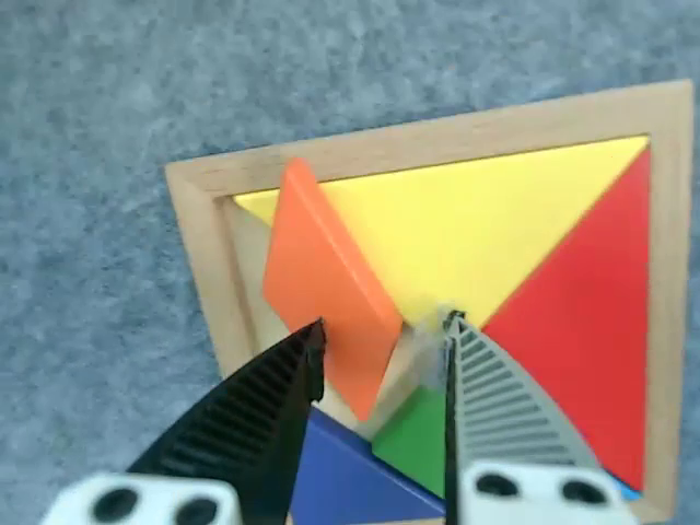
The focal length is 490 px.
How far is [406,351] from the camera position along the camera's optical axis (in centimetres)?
13.6

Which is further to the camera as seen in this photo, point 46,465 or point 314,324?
point 46,465

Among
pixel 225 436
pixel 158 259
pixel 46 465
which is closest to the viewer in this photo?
pixel 225 436

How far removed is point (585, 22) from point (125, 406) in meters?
0.159

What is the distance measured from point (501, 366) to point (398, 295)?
0.103ft

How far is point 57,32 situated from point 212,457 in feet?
0.344

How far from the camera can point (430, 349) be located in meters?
0.129

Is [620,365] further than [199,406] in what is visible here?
Yes

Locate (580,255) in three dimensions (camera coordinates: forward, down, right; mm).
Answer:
(120, -2, 56)

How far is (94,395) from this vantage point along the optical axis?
0.483 feet

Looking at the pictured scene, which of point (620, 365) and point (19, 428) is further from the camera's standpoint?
point (19, 428)

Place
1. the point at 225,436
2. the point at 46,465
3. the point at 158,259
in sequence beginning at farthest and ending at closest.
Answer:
the point at 46,465 → the point at 158,259 → the point at 225,436

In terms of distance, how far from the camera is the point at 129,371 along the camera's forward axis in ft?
0.473

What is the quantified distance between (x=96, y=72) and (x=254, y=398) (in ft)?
0.285

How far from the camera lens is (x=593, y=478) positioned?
0.075 metres

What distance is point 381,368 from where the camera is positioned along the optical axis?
0.124 meters

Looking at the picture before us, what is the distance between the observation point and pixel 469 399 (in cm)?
9.6

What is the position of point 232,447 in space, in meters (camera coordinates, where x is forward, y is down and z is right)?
(0.089, 0.033, -0.021)

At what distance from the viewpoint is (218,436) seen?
3.55 inches

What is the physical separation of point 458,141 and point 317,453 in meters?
0.093

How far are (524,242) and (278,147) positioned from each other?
0.063 m

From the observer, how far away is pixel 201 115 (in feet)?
0.401

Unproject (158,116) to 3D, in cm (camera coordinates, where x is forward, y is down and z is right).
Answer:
(12.3, -3.6, -4.7)
